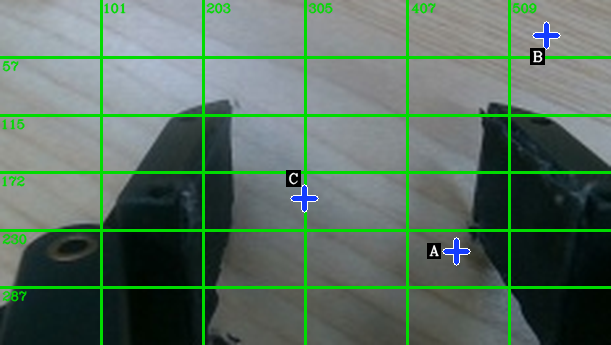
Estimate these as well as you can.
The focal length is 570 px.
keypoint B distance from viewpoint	0.126 m
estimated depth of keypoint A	0.109 m
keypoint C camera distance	0.111 m
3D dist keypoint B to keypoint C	0.066 m
